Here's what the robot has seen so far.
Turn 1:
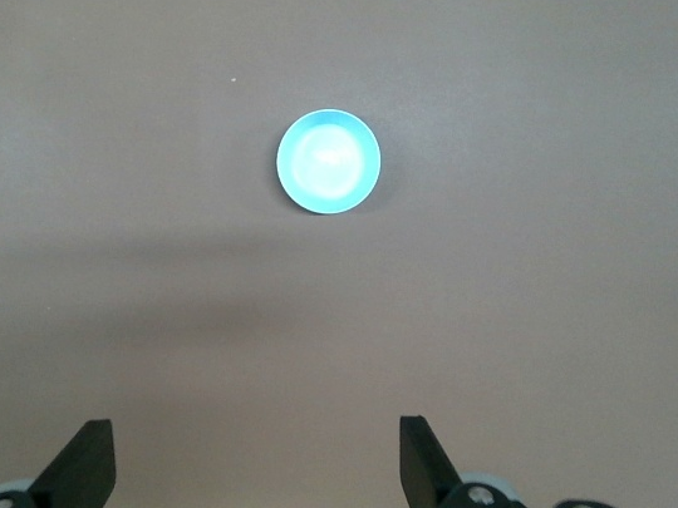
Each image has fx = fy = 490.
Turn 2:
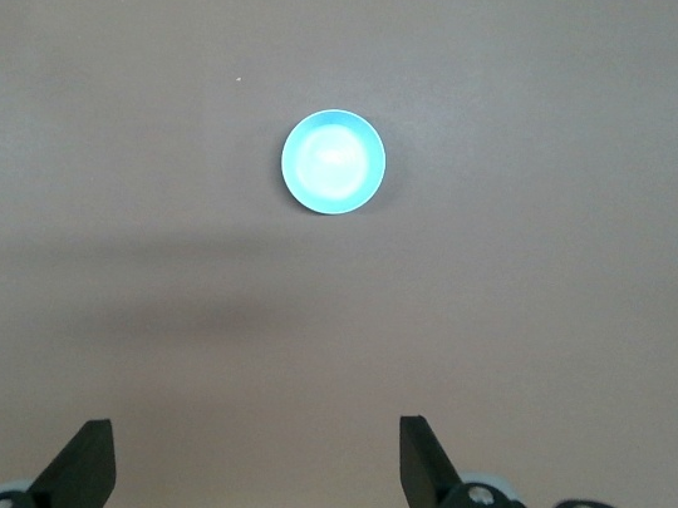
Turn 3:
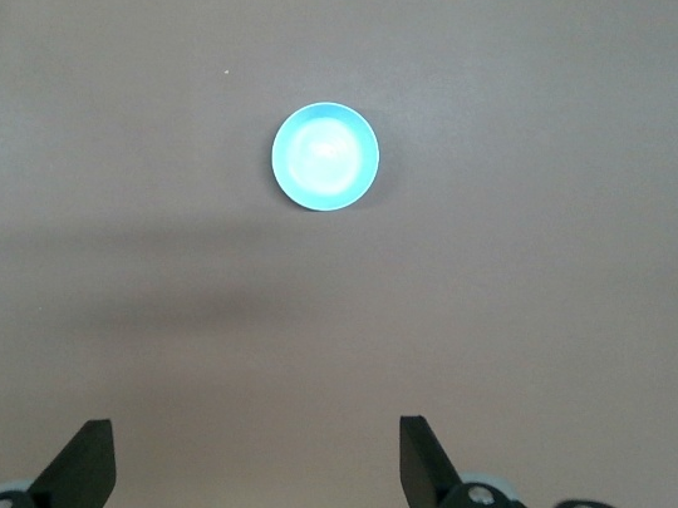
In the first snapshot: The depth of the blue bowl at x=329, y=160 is 59.5 cm.
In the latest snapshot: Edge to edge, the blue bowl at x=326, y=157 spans 12.5 cm.
